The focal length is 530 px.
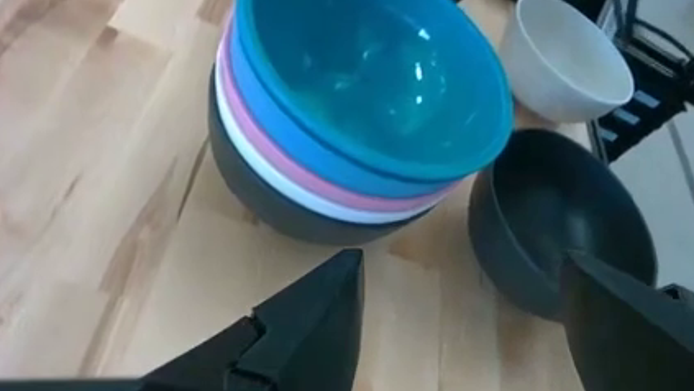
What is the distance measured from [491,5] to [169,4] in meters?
0.38

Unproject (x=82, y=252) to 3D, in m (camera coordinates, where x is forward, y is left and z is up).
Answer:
(0.288, 0.132, -0.028)

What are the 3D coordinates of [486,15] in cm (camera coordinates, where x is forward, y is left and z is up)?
(59.7, -16.3, 20.9)

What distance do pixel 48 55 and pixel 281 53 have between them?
0.477ft

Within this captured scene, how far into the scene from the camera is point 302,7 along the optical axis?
0.980 ft

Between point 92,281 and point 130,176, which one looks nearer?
point 92,281

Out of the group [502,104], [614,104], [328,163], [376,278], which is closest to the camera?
[328,163]

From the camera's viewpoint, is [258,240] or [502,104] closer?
[502,104]

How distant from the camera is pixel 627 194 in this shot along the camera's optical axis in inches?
15.37

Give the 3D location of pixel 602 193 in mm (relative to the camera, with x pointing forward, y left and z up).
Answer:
(400, -204, 2)

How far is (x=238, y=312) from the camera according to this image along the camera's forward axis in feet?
0.99

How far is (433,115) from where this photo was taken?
1.033ft

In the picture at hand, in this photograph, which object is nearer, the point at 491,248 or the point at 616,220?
the point at 491,248

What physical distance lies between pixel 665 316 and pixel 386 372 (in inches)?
10.39

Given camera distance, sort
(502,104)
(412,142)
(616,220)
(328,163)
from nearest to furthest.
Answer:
(328,163), (502,104), (412,142), (616,220)

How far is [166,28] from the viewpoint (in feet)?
1.28

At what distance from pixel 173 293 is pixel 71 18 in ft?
0.65

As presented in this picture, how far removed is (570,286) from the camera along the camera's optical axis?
96mm

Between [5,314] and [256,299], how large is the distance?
11.5 centimetres

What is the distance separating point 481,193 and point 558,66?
284 millimetres

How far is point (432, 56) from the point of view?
0.32 m

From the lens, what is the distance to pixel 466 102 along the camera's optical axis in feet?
0.98

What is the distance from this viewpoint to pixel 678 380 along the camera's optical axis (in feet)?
0.20
